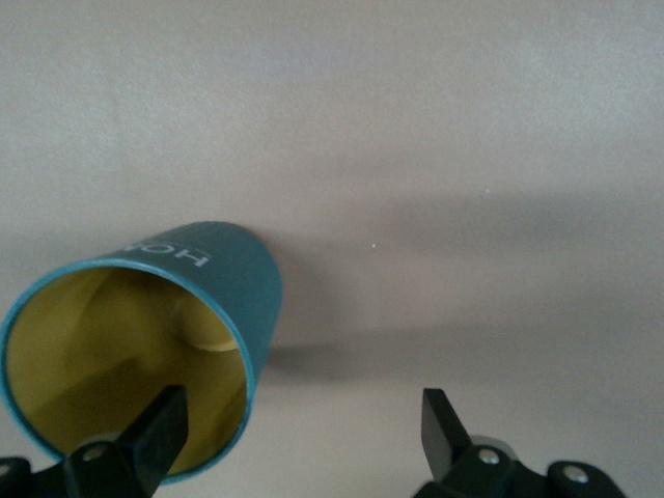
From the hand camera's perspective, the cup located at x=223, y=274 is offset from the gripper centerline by 0.053 m up.
